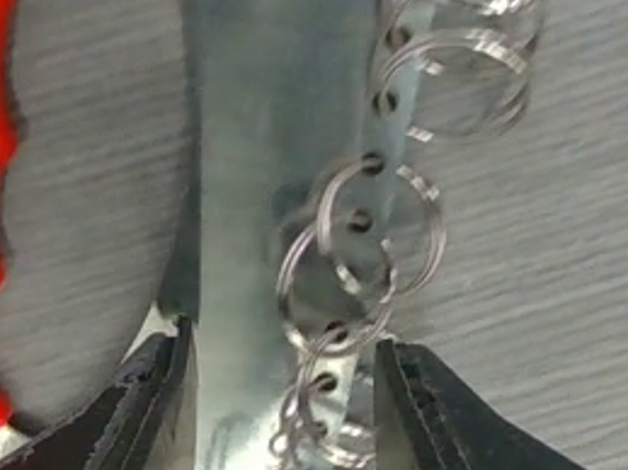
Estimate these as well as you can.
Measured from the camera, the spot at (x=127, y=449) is 10 cm away.
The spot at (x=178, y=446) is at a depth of 13 cm.
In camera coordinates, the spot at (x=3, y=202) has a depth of 15 cm.
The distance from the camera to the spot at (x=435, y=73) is 15 cm.
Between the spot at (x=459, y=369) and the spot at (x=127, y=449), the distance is 9 cm.
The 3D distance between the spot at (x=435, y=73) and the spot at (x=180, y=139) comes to 4 cm.
